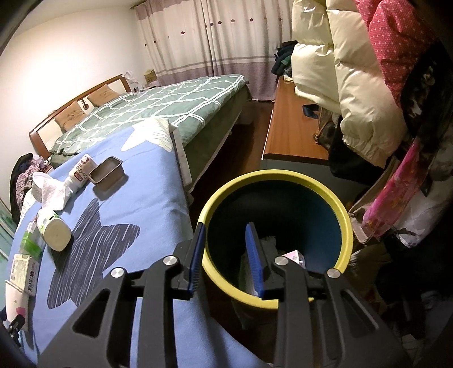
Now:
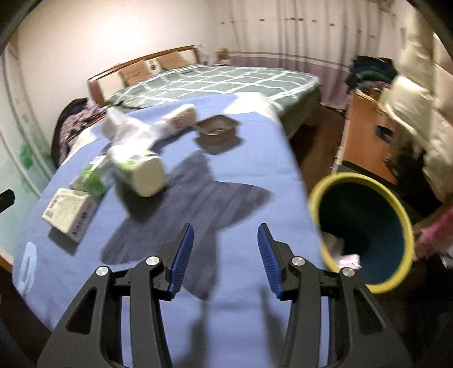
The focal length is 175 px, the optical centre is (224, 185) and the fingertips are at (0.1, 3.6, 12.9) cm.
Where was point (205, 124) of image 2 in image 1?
[98, 171]
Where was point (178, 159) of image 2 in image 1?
[81, 211]
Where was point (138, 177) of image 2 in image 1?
[48, 238]
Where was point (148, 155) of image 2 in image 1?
[51, 218]
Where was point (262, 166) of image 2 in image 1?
[137, 201]
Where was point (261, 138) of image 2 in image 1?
[143, 170]
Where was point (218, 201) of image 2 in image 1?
[101, 245]
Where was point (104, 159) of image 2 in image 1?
[33, 225]
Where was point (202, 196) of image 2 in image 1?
[93, 243]
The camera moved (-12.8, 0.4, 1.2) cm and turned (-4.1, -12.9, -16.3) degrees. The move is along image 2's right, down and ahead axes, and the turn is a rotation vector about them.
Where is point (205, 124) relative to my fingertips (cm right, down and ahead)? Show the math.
In image 1: (98, 171)
Lens distortion: too large to triangulate
Depth ≈ 31.8 cm
Right of the camera ≈ -3.8 cm
Down from the camera ≈ -11.6 cm
Offset = (right, down, depth) - fingertips = (-3.8, -11.6, 31.8) - (0.1, 3.6, 12.9) = (-3.9, -15.2, 18.9) cm
Between the fingers? no
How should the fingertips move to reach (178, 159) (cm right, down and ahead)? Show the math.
In image 1: (81, 211)
Lens distortion: too large to triangulate
Depth ≈ 27.6 cm
Right of the camera ≈ -7.5 cm
Down from the camera ≈ -4.1 cm
Offset = (right, down, depth) - fingertips = (-7.5, -4.1, 27.6) - (0.1, 3.6, 12.9) = (-7.6, -7.7, 14.7) cm
Between the fingers? no
